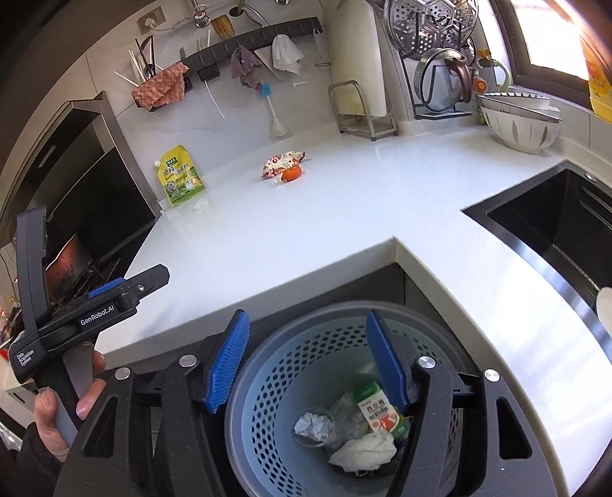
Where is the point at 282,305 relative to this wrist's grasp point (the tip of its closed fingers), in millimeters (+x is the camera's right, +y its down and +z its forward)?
(-29, 13, 130)

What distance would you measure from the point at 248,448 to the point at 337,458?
19.6 cm

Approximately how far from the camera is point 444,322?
8.40 inches

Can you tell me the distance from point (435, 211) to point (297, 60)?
0.59 m

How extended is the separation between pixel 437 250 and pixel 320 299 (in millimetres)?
143

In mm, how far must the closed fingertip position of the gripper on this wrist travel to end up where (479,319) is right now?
130

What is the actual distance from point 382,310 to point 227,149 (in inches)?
26.57

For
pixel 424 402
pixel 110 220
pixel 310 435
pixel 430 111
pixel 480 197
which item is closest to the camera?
pixel 424 402

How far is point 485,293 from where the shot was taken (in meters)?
0.15

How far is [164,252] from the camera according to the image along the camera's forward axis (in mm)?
421

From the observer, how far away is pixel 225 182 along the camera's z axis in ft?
2.15

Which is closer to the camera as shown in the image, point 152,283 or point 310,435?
point 152,283

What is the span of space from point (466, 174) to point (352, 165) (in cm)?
22.2

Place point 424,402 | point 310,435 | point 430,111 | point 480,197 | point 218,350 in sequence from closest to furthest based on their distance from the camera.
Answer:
point 424,402
point 218,350
point 480,197
point 310,435
point 430,111

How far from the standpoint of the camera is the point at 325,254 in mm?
255

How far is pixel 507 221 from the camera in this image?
0.23 meters

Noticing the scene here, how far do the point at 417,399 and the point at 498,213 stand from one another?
0.28 m

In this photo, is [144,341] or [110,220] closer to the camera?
[144,341]

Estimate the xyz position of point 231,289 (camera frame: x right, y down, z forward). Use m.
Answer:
(-0.088, 0.033, 0.261)

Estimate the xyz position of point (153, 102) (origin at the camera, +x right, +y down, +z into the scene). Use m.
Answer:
(-0.411, -0.424, 0.419)

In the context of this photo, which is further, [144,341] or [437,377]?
[144,341]

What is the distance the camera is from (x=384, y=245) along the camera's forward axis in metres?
0.24

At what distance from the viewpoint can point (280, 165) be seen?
526 millimetres

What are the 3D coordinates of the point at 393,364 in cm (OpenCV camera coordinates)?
(3.2, 3.8, 7.7)

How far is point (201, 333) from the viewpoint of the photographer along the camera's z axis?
0.26m

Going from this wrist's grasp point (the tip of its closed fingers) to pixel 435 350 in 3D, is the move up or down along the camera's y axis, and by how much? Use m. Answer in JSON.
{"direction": "down", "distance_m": 0.063}

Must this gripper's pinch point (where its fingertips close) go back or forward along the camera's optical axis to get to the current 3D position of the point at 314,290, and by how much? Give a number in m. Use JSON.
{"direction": "forward", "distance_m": 0.129}
